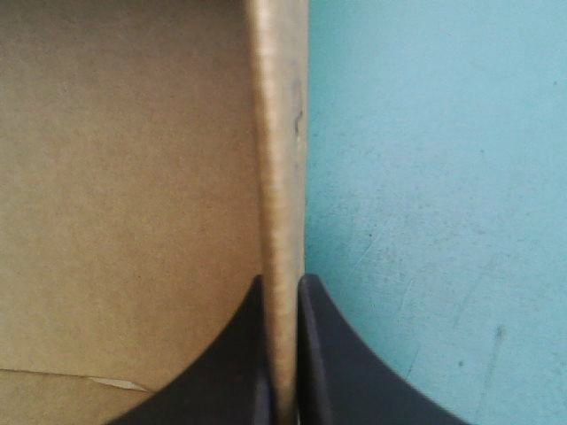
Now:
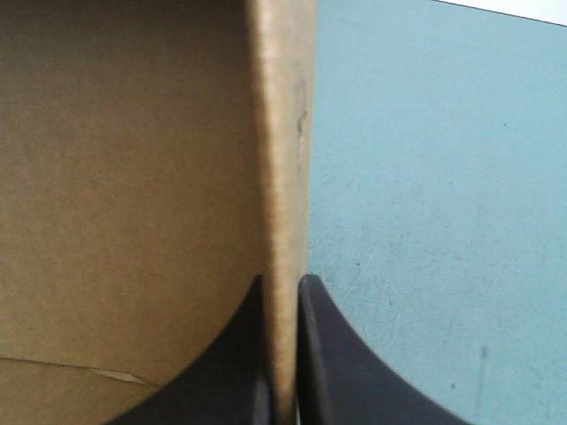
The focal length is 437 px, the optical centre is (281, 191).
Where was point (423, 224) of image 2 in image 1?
[445, 195]
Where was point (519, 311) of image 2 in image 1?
[546, 291]
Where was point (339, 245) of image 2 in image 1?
[353, 215]
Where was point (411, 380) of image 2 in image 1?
[416, 353]
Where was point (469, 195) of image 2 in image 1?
[501, 164]
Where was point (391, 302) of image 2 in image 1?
[402, 274]
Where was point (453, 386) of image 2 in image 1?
[461, 364]
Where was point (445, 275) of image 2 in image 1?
[464, 250]
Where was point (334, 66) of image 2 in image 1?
[362, 25]
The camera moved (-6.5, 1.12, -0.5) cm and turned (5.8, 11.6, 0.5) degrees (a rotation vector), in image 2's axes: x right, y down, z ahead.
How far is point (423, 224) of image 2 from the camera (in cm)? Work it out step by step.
In image 1: (445, 195)
Lens distortion: small
Corrected for the turn = (445, 195) rotated by (-5.8, -11.6, -0.5) degrees = (351, 237)
Shift in x = 351 - 423 = -72 px
Pixels from centre = 351 - 281 = 70 px
Depth = (focal length * move right - pixels from centre * move ahead) / shift = (437 * (-6.5) - 70 * (-0.5)) / (-72) = (-2840.5 - (-35)) / (-72) = -2805.5 / (-72) = 39.0 cm
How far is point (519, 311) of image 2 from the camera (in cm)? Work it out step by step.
In image 1: (546, 291)
Lens distortion: small
Corrected for the turn = (546, 291) rotated by (-5.8, -11.6, -0.5) degrees = (443, 325)
Shift in x = 443 - 519 = -76 px
Pixels from centre = 443 - 281 = 162 px
Depth = (focal length * move right - pixels from centre * move ahead) / shift = (437 * (-6.5) - 162 * (-0.5)) / (-76) = (-2840.5 - (-81)) / (-76) = -2759.5 / (-76) = 36.3 cm
